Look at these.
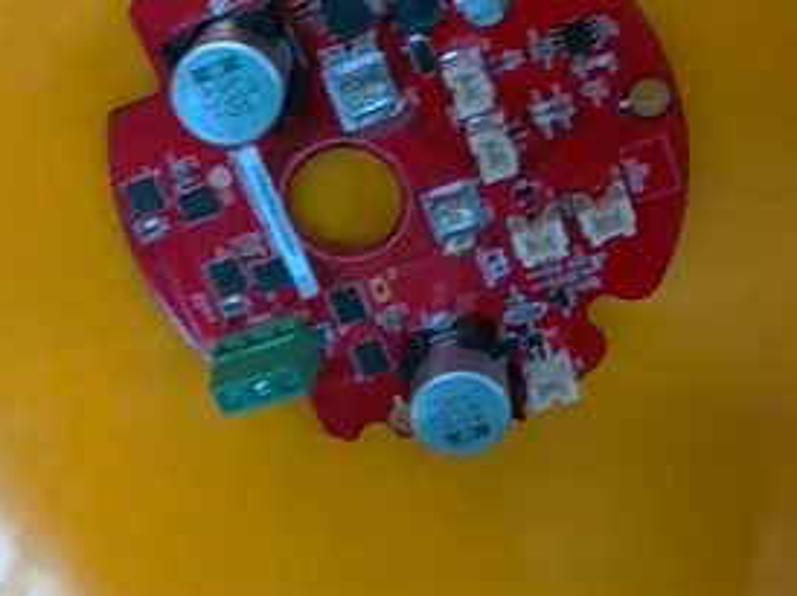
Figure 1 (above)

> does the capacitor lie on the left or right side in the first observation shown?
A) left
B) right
A
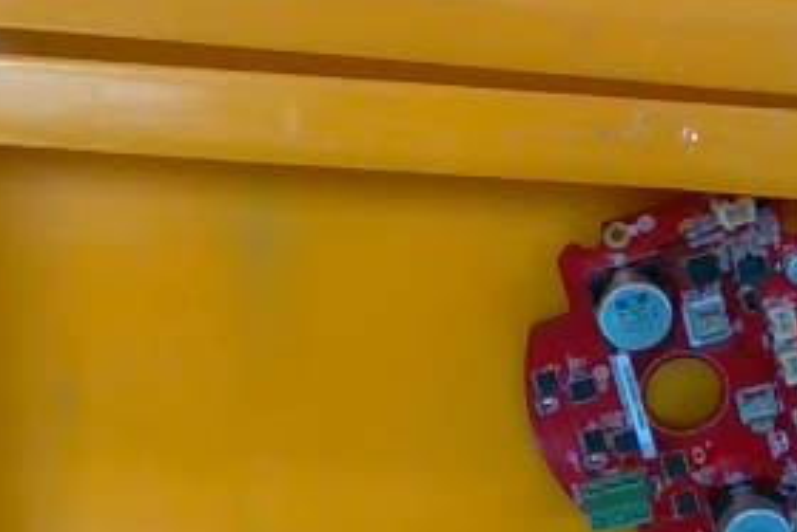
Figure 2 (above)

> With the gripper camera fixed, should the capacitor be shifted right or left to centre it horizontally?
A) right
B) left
B
